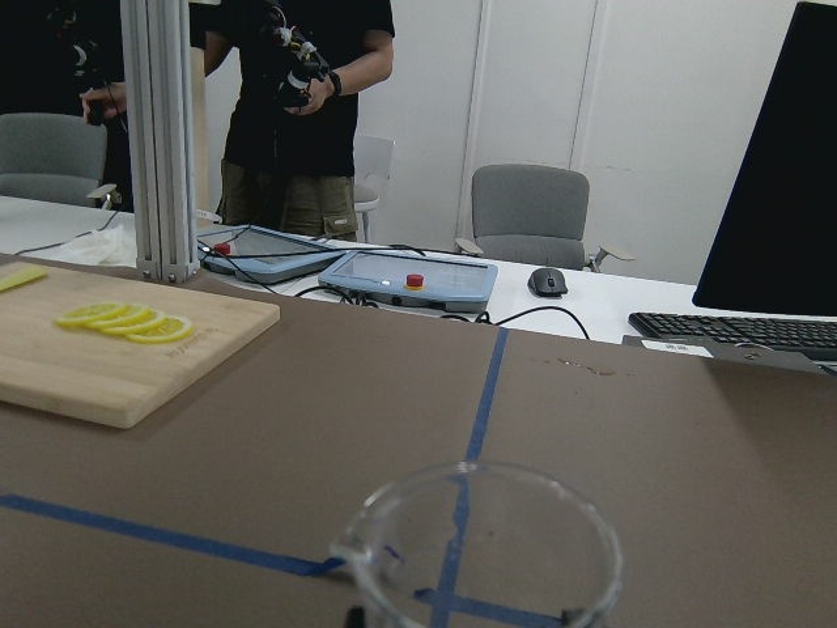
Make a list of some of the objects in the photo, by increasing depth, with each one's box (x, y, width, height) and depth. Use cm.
- wooden cutting board: [0, 267, 280, 161], 45.2 cm
- yellow lemon slice: [54, 302, 74, 25], 53.4 cm
- yellow lemon slice: [126, 315, 68, 29], 54.0 cm
- yellow lemon slice: [85, 304, 69, 26], 54.4 cm
- yellow lemon slice: [98, 307, 69, 29], 54.6 cm
- yellow knife: [0, 264, 47, 28], 63.8 cm
- black monitor: [693, 3, 144, 314], 65.8 cm
- black keyboard: [629, 313, 208, 48], 95.4 cm
- black computer mouse: [528, 267, 40, 31], 114.0 cm
- gray office chair: [456, 164, 178, 108], 215.9 cm

